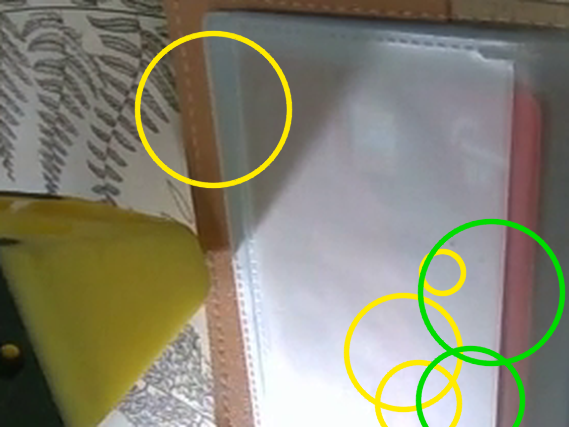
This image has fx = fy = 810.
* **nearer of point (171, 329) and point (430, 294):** Point (430, 294).
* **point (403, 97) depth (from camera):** 11.7 cm.
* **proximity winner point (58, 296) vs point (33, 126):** Point (58, 296).
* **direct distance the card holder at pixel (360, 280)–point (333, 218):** 1.2 cm.
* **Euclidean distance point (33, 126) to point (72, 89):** 2.2 cm.
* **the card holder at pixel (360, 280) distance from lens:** 13.7 cm.
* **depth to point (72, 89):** 19.2 cm.
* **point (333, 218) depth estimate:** 13.6 cm.
